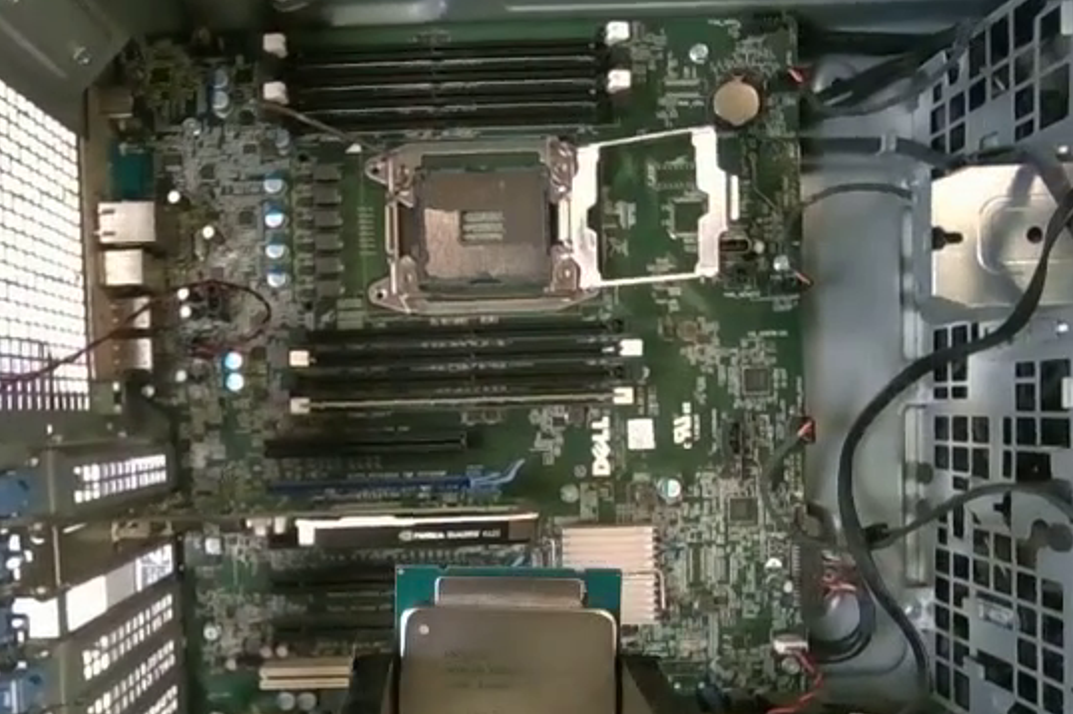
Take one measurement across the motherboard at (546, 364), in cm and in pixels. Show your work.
Real size ~ 29.2 cm
Edges: (156, 387), (801, 349)
Size in pixels = sqrt((801 - 156)**2 + (387 - 349)**2) = 646 px
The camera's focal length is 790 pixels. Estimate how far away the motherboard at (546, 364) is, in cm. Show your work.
Depth = focal length * real size / size in pixels = 790 * 29.2 / 646 = 35.7 cm
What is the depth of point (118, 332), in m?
0.337
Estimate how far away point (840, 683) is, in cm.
36.7
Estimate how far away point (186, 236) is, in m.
0.351
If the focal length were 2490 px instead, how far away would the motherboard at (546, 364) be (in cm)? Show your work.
Depth = focal length * real size / size in pixels = 2490 * 29.2 / 646 = 112.6 cm
